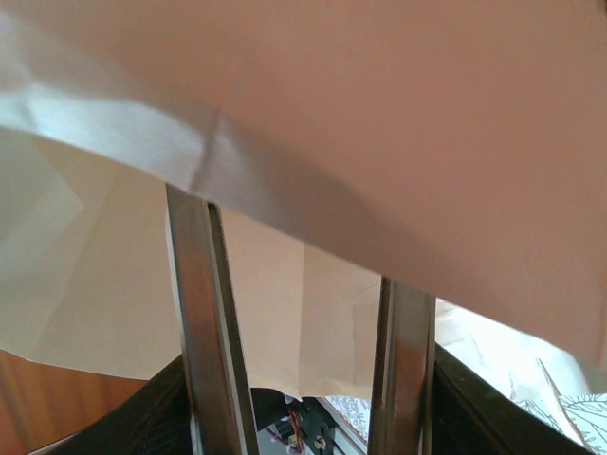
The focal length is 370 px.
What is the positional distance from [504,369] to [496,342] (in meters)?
0.017

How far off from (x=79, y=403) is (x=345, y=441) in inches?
21.23

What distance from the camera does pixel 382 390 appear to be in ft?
0.234

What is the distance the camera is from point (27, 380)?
600 mm

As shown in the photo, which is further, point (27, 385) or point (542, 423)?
point (27, 385)

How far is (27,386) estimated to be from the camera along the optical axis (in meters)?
0.603

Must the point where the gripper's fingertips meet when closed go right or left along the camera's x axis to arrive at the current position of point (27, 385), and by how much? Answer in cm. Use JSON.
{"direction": "left", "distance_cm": 45.9}

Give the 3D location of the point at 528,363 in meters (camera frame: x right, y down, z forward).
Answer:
(0.134, 0.079, 0.219)

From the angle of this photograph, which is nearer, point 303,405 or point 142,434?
point 142,434

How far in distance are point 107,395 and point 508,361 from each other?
2.395ft

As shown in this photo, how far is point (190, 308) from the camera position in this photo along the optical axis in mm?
71

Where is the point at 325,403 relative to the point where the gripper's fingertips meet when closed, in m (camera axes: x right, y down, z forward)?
(0.022, 0.166, 0.327)

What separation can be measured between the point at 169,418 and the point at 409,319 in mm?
48

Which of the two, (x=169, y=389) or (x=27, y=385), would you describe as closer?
(x=169, y=389)

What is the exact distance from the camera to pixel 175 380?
7.0cm

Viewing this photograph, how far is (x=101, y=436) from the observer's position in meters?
0.054

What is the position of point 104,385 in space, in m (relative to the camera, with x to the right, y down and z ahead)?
(-0.377, 0.291, 0.689)

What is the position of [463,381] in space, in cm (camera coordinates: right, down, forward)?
(2.9, 2.7, 6.7)

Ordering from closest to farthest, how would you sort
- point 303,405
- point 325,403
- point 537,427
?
point 537,427 → point 325,403 → point 303,405

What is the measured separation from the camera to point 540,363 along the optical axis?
21.3 centimetres

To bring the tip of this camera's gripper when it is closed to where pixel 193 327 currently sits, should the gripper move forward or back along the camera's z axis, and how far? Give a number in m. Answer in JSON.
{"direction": "back", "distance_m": 0.025}

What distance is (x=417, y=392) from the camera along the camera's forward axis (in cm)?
7.1

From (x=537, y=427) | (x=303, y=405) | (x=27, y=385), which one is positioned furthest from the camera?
(x=27, y=385)

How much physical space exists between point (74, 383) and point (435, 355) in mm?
764

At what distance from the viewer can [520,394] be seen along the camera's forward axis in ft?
0.745

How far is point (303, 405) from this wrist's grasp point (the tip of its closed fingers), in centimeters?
40.2
